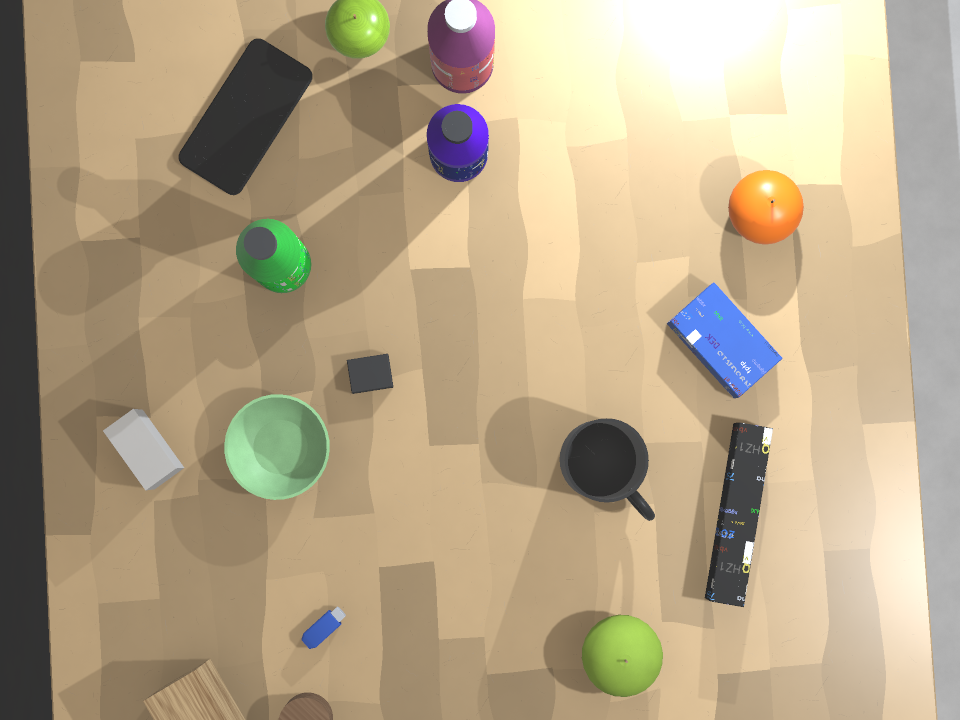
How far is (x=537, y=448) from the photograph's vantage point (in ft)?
5.487

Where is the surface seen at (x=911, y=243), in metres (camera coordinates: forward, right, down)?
(2.382, 0.641, -0.173)

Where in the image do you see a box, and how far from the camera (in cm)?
(724, 341), 164.4 cm

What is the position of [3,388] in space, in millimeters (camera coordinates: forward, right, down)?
(2048, -608, 36)

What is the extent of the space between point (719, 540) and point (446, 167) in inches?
18.44

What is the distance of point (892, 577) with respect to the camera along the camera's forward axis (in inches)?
65.58

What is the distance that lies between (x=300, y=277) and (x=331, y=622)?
35.5 cm

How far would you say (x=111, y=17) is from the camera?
5.568 feet

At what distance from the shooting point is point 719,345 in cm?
164.4

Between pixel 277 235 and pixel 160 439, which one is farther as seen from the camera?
pixel 160 439

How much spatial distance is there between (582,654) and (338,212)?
52.2cm

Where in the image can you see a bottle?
[461, 45]

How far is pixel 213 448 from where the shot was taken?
65.82 inches

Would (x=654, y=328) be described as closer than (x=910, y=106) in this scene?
Yes

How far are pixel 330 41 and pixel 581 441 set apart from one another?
0.489 metres

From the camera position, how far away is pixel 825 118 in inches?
66.64

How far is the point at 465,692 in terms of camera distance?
165.8cm

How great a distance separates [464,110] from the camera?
158.0 cm

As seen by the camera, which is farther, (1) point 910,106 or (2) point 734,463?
(1) point 910,106
